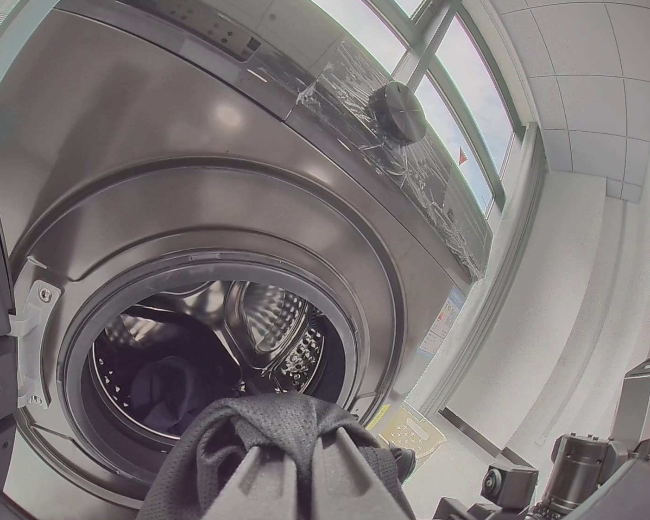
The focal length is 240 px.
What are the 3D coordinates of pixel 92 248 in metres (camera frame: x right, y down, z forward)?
(-0.159, -0.011, 0.121)

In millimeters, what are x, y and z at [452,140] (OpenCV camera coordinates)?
(868, -809, 1454)

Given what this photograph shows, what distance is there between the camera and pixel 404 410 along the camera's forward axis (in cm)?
80.3

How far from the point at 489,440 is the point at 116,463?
2534mm

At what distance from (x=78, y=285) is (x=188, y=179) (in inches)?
4.46

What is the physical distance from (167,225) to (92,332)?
0.104 metres

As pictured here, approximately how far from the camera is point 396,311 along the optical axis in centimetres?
28.4

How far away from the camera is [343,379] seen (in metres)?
0.273

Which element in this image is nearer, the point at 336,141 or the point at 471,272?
the point at 336,141

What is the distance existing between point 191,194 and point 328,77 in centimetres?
13.5

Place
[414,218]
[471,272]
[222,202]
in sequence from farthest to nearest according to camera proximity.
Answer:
[471,272] > [414,218] > [222,202]

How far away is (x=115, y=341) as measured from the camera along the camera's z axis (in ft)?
1.192

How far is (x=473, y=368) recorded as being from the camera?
1.915 meters

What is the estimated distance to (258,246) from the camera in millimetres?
185

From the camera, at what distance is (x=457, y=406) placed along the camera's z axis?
1.865m

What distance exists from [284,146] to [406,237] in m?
0.152

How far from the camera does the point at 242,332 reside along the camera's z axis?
49.9 centimetres

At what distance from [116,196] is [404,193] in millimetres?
239

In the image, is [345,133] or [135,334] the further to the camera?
[135,334]

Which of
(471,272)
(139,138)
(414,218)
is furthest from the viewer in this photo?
(471,272)

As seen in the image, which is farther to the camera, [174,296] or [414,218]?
[174,296]

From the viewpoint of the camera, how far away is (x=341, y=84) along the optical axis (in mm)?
168

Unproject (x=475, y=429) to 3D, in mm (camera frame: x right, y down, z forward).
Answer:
(1390, 1464, 1658)
